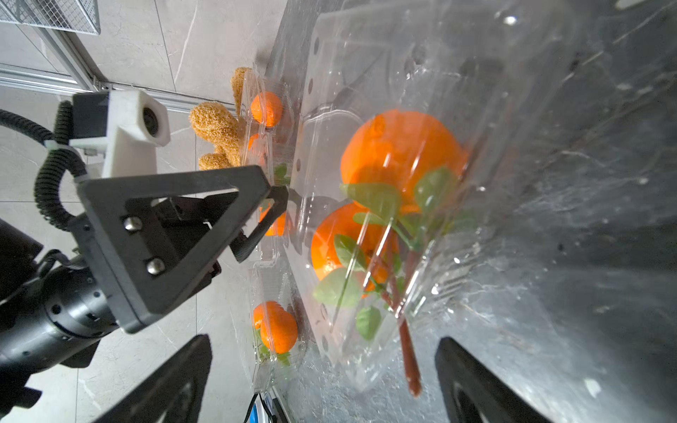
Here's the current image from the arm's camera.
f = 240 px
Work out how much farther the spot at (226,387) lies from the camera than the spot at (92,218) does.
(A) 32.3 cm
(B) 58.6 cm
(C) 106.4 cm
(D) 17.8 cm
B
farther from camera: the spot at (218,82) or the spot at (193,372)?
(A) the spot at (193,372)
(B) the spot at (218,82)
B
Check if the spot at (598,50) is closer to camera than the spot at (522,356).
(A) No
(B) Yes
B
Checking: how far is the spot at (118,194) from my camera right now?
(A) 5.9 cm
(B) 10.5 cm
B
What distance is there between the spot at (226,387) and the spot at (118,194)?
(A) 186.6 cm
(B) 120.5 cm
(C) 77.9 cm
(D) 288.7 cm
C
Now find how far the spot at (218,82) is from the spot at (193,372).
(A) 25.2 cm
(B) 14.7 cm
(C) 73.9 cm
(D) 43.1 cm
C
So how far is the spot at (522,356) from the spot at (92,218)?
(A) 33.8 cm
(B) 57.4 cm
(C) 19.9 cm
C
